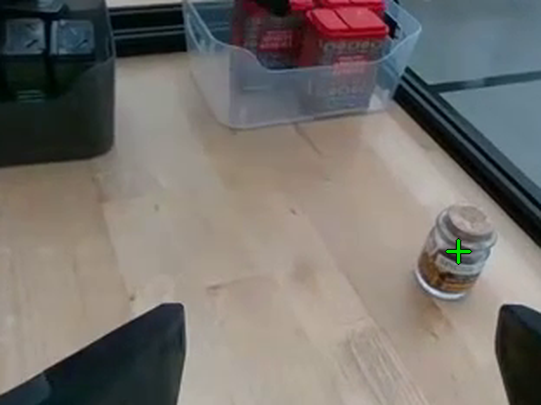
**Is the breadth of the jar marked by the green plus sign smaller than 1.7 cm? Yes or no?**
No

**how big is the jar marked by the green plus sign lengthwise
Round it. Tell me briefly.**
Around 7 cm long.

